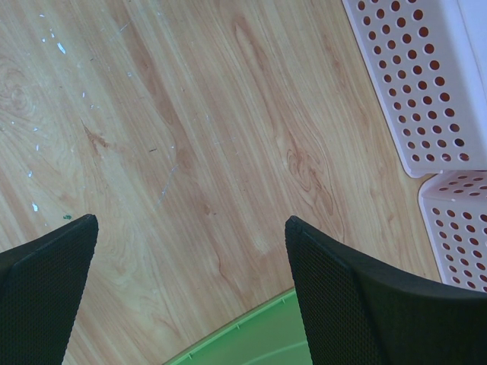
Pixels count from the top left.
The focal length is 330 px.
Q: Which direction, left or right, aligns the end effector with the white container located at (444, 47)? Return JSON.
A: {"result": "right"}
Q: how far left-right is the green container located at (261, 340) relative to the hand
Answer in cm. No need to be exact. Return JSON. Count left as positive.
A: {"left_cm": -6}
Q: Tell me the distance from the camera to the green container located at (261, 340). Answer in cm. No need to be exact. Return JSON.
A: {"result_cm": 32}
